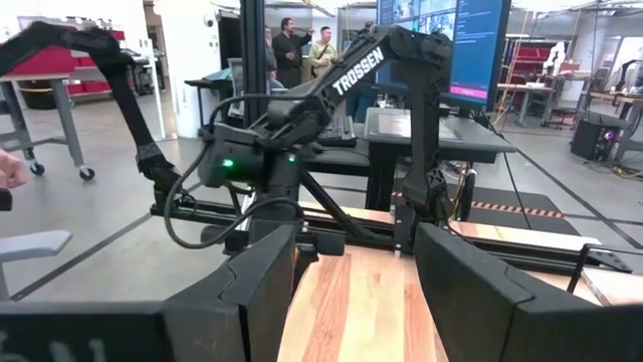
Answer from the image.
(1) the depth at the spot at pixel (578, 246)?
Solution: That's 2.3 feet.
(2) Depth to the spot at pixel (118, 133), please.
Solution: About 14.5 feet.
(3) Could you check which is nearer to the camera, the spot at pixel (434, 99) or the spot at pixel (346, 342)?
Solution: The spot at pixel (346, 342) is the nearer one.
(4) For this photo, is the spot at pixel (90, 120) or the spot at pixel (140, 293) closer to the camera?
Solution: The nearer one is the spot at pixel (140, 293).
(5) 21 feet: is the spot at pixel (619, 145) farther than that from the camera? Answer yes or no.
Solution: no
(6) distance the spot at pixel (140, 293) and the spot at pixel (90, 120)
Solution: Around 14.6 feet.
